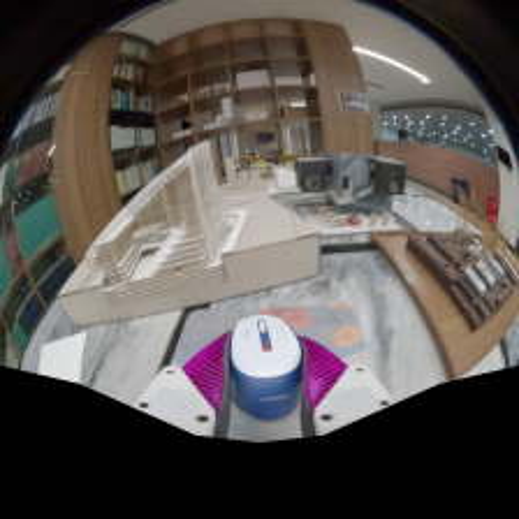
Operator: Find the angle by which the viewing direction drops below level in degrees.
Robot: 31
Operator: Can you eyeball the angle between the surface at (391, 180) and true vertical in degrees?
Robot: 4
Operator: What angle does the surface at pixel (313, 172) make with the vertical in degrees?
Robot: 1
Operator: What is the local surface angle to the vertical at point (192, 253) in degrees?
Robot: 6
